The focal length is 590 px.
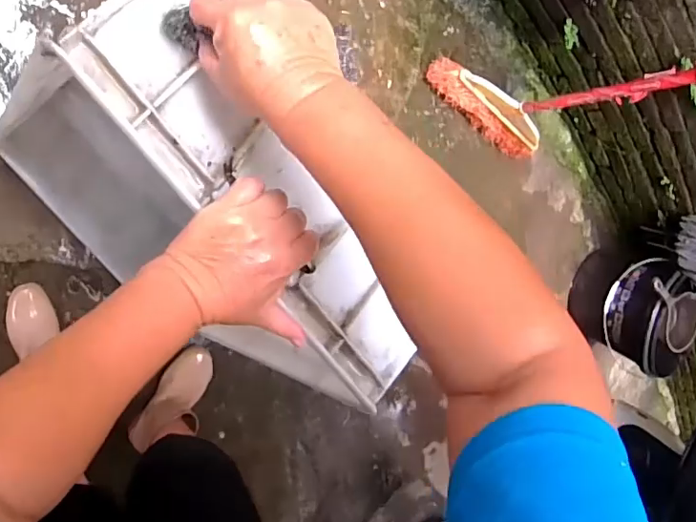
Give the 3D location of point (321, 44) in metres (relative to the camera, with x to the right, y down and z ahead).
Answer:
(-0.012, -0.145, 0.382)

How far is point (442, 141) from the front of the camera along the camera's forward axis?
1388 millimetres

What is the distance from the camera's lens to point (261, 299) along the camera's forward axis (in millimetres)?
438

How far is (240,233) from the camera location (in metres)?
0.420

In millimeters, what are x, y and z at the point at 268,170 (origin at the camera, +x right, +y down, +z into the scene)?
(-65, -75, 482)

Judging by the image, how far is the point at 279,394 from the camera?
1.278m

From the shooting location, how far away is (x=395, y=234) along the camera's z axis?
0.335 metres

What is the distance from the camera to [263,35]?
0.357 meters

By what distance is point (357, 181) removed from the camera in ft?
1.133

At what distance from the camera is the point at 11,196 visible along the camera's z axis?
0.927 m

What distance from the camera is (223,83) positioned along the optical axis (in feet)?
1.263

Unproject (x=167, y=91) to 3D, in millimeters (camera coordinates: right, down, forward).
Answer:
(-131, -127, 412)
